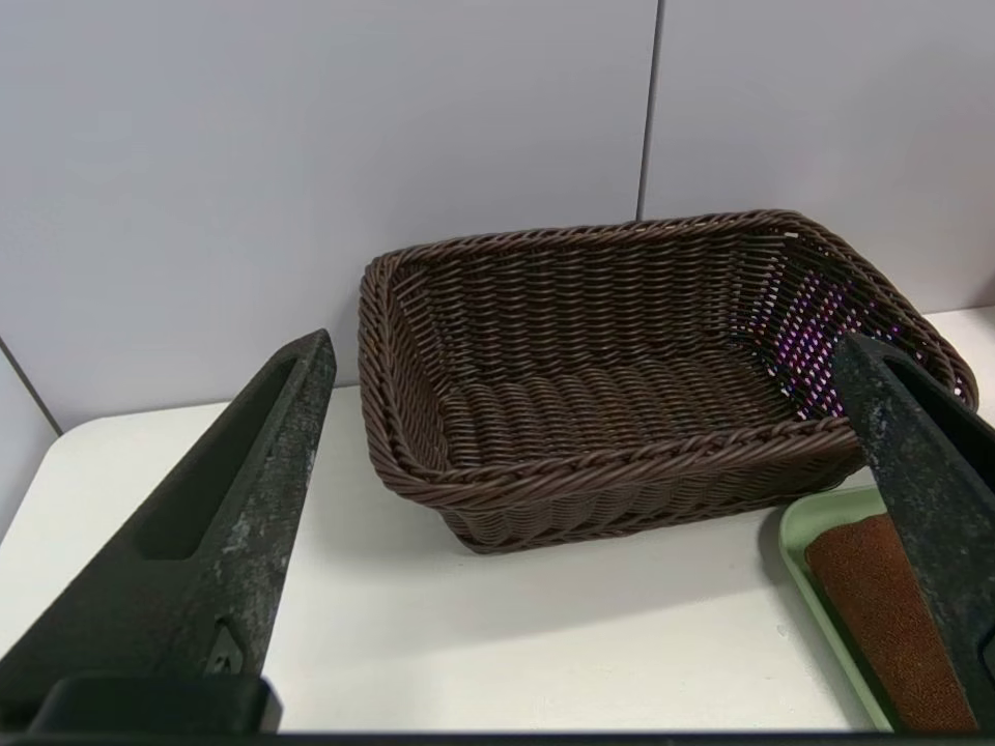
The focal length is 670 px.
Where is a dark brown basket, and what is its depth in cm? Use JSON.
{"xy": [612, 383], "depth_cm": 46.3}
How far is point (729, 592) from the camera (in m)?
0.349
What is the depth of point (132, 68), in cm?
33.2
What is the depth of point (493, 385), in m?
0.461
